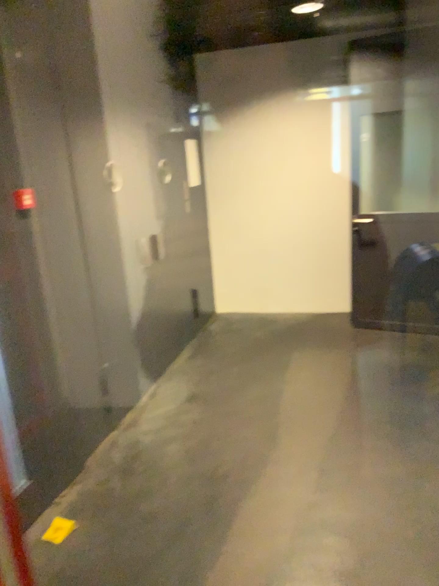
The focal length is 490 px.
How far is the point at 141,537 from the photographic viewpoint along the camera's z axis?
7.23 feet

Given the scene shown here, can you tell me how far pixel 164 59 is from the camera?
4219 millimetres

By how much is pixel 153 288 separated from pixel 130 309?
499mm

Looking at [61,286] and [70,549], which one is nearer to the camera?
[70,549]

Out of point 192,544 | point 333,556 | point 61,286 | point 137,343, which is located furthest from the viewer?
point 137,343

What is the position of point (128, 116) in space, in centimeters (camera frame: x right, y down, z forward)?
(-64, -120, 348)

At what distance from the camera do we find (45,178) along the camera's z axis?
2.54m

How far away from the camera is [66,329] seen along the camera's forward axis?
2730 mm

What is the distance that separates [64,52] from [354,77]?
234cm

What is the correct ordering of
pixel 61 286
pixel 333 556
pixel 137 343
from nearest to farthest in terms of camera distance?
pixel 333 556, pixel 61 286, pixel 137 343

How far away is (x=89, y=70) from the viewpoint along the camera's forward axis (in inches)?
116

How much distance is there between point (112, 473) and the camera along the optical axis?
2693 millimetres

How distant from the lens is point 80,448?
2811 mm

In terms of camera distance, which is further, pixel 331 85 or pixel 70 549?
pixel 331 85

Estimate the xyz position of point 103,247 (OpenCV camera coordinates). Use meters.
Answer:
(-0.73, -0.25, 3.13)

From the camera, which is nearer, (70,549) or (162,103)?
(70,549)

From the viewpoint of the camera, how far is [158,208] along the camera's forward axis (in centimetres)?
415

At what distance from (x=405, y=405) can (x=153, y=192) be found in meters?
2.45

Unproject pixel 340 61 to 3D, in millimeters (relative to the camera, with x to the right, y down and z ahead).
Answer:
(1074, -1973, 4324)

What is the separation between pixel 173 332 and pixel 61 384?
164 centimetres

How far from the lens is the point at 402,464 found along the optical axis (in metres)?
2.53

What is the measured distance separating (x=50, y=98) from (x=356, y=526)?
257 cm

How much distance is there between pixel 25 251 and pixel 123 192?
1240 millimetres
